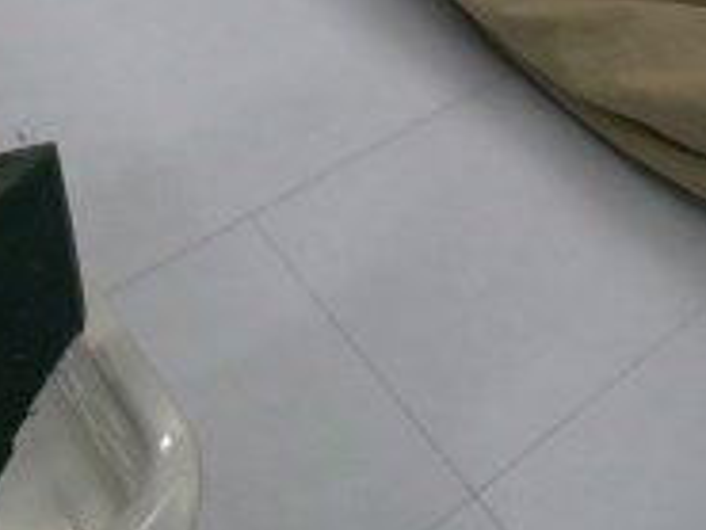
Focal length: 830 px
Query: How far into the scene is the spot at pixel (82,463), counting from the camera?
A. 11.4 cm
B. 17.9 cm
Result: B. 17.9 cm
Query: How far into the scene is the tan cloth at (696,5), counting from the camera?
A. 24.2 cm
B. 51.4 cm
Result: A. 24.2 cm
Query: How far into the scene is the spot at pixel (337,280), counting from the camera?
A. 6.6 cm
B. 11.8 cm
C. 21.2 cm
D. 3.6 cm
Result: C. 21.2 cm
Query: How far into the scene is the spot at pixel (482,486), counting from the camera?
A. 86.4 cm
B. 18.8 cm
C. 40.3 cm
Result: B. 18.8 cm
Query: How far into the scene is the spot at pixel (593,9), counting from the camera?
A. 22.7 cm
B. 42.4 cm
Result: A. 22.7 cm
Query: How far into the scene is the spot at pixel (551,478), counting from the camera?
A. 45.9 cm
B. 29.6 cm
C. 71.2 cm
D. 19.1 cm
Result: D. 19.1 cm
